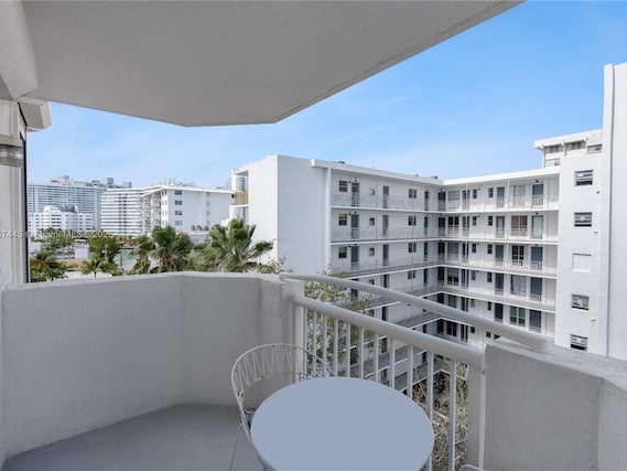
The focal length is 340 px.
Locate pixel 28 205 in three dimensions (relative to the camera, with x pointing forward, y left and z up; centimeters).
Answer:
(397, 325, 34)

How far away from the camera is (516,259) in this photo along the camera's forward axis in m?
17.1

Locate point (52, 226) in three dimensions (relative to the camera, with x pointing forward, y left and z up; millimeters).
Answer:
(5402, 4053, 137)

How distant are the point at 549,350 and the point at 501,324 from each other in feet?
0.50

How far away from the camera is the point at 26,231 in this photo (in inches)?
147

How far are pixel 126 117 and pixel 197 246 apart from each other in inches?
390

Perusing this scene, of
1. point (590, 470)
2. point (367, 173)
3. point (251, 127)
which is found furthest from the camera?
point (367, 173)

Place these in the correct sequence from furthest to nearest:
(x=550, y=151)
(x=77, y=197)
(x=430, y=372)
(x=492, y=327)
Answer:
(x=550, y=151) → (x=77, y=197) → (x=430, y=372) → (x=492, y=327)

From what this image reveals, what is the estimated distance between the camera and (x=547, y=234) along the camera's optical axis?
1607 cm

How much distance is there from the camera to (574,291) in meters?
12.4

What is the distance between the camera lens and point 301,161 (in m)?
14.7

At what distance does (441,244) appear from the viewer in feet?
66.9

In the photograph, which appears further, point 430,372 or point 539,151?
point 539,151

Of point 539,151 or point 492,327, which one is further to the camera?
point 539,151

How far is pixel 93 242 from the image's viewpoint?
1130 cm

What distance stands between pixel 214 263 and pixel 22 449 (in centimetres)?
999

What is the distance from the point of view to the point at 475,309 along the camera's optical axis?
18.6 metres

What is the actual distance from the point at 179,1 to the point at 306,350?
186 cm

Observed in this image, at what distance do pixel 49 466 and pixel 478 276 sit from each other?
1972 centimetres

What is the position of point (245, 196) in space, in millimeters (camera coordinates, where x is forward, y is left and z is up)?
(17240, 3442, 1951)

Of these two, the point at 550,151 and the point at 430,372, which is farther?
the point at 550,151

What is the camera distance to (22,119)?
3609mm

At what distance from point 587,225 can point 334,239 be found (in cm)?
999
